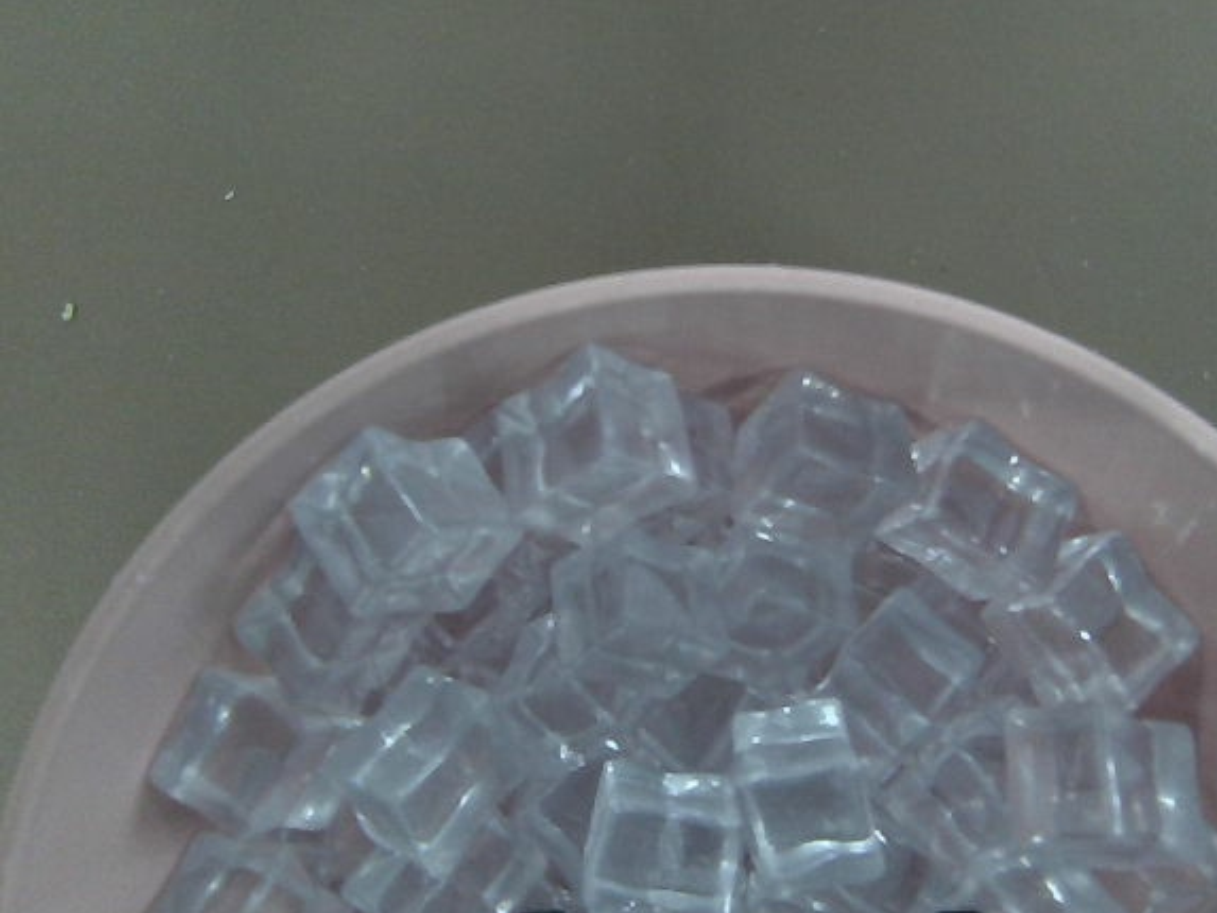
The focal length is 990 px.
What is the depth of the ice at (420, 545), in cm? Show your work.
Real size ~ 3.2 cm
Opposite edges: (352, 441), (460, 606)
Size in pixels = sqrt((460 - 352)**2 + (606 - 441)**2) = 197 px
Depth = focal length * real size / size in pixels = 990 * 3.2 / 197 = 16.1 cm
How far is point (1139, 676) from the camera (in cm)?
16.7
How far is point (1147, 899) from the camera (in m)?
0.166
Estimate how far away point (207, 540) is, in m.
0.170
